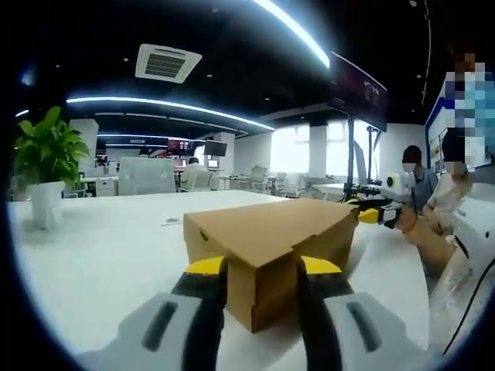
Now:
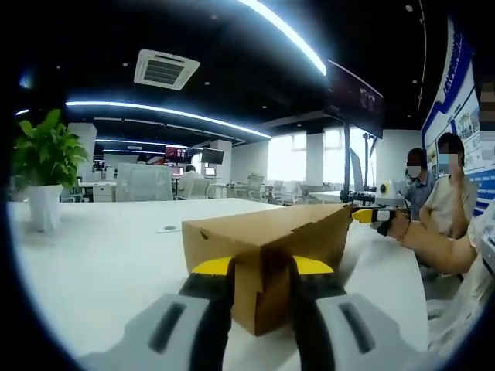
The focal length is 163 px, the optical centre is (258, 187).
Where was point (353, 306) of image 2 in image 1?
[361, 306]
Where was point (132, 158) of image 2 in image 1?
[135, 152]
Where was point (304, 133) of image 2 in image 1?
[307, 125]
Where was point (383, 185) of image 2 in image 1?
[389, 178]
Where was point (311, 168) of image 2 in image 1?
[314, 160]
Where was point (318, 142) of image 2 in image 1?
[321, 134]
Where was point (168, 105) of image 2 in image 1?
[170, 98]
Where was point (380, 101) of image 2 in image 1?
[384, 94]
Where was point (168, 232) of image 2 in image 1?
[170, 224]
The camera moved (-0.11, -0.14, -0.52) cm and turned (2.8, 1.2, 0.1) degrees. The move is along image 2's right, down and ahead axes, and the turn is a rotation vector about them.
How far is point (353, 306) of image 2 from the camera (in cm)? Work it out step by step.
In image 1: (361, 306)
Lens distortion: too large to triangulate
Depth ≈ 4.7 cm
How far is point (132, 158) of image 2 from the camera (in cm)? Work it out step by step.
In image 1: (135, 152)
Lens distortion: too large to triangulate
Depth ≈ 403.2 cm
